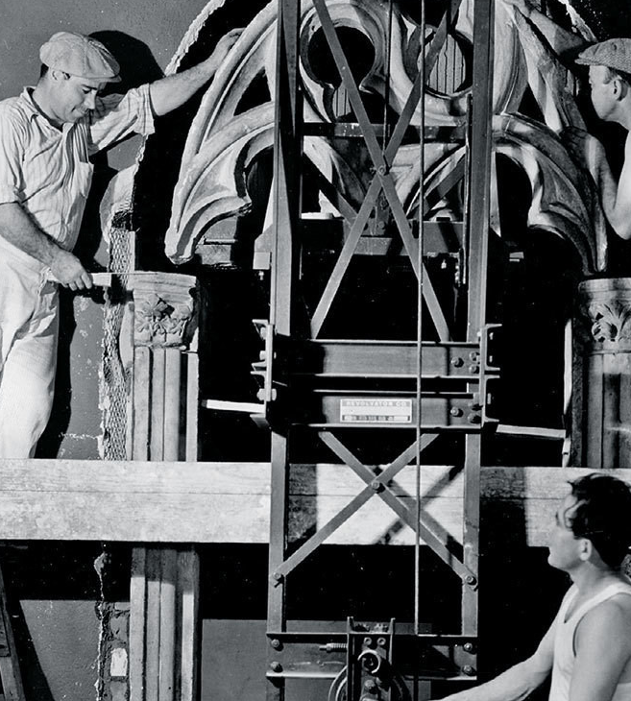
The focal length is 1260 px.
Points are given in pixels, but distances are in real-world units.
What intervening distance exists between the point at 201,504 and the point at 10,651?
957mm

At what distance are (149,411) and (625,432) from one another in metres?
1.96

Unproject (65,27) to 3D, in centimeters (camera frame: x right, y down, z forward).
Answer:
(-110, -142, 570)

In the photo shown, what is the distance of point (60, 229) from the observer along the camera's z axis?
546 centimetres

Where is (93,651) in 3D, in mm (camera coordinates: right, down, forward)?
(-963, 1308, 5453)

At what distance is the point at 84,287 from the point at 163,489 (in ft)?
3.17

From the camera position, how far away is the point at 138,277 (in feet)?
17.3

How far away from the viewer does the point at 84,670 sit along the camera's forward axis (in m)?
5.45

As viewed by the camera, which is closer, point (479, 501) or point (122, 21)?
point (479, 501)

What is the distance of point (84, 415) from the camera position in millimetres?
5552

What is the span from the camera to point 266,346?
4484mm

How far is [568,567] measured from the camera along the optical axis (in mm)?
4184

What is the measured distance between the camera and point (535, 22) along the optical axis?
5.28m

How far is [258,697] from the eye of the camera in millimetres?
5523

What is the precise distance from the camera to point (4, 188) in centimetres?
535

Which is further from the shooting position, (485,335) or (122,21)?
(122,21)

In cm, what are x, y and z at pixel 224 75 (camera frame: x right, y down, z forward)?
(-38, -115, 535)

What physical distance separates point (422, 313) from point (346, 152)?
0.73 m

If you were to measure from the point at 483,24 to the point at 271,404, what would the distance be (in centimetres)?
164

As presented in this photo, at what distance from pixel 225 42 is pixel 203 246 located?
0.90 meters

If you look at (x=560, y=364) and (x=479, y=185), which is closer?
(x=479, y=185)
